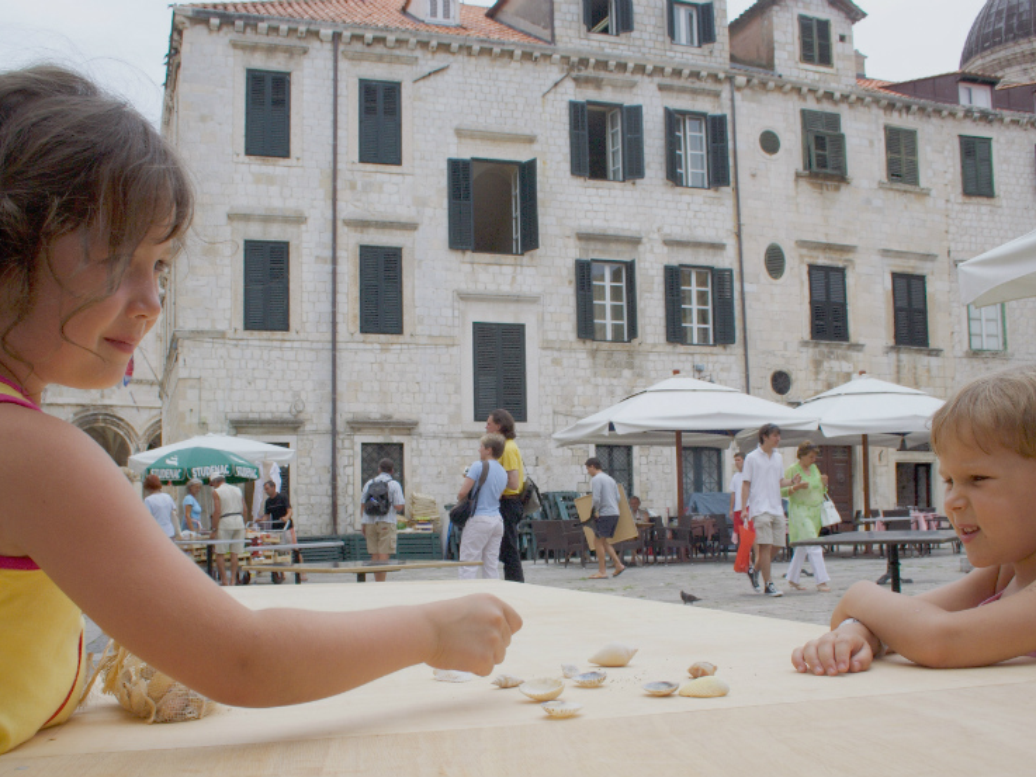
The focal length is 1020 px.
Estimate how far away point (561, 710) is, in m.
1.081
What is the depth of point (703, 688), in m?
1.184
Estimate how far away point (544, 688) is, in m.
1.179
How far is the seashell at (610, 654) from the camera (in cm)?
144.0
